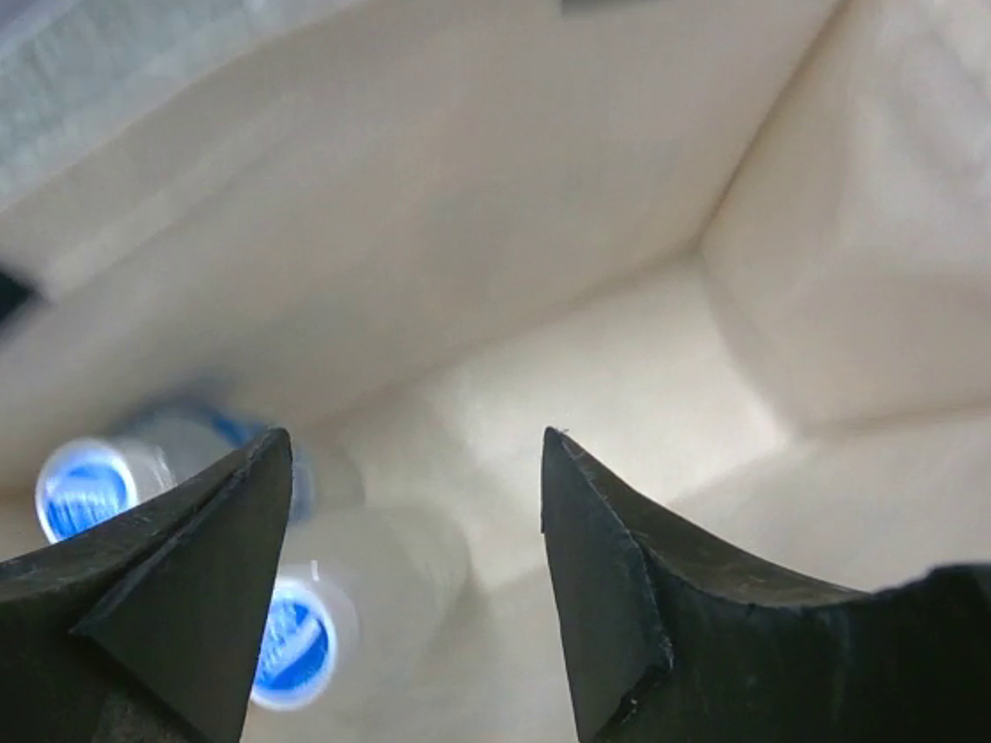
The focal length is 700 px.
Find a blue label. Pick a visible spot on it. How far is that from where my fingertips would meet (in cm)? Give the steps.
Where the fingertips would meet: at (412, 446), depth: about 14.9 cm
Blue label: at (295, 642), depth: about 17.4 cm
Ahead = object depth - fingertip depth = 17.4 - 14.9 = 2.5 cm
Right of the fingertips: about -3.0 cm
Down from the fingertips: about 5.3 cm
Distance = sqrt(ahead^2 + right^2 + down^2) = sqrt(2.5^2 + (-3.0)^2 + 5.3^2) = 6.6 cm
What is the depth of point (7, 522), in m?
0.218
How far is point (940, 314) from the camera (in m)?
0.201
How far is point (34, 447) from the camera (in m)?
0.208
